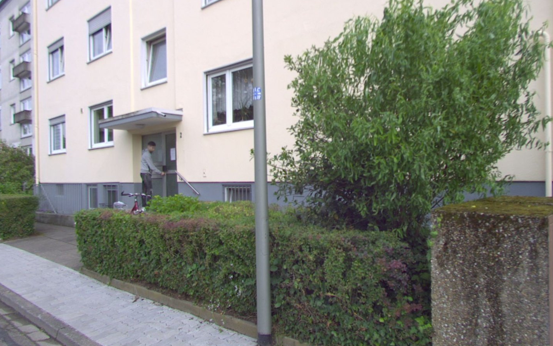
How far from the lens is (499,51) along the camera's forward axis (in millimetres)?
2598

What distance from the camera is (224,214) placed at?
207 inches

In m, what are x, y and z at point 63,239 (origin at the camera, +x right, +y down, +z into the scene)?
(-4.83, 1.47, 9.05)

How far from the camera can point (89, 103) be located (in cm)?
1290

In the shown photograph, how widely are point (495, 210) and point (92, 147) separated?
13.0 metres

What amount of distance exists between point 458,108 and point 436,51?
429 mm

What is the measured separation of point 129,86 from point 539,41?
34.1ft

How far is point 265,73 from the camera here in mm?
3166

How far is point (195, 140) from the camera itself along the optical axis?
353 inches

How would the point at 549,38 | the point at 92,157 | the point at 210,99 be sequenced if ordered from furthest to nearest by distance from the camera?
the point at 92,157
the point at 210,99
the point at 549,38

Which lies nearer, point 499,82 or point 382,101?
point 499,82

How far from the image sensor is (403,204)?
322 centimetres

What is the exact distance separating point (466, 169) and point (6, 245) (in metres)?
9.55

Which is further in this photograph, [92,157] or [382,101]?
[92,157]

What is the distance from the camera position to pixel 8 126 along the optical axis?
86.7 feet

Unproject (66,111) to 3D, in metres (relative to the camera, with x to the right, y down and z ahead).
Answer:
(-7.53, -2.14, 14.31)

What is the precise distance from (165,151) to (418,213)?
8.49 metres

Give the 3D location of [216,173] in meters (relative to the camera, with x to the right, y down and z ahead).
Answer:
(-1.29, 0.00, 8.44)

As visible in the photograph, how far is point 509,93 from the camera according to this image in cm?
246

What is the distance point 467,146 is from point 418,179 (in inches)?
17.3

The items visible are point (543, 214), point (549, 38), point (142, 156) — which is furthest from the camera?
point (142, 156)

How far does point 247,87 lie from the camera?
8396 mm
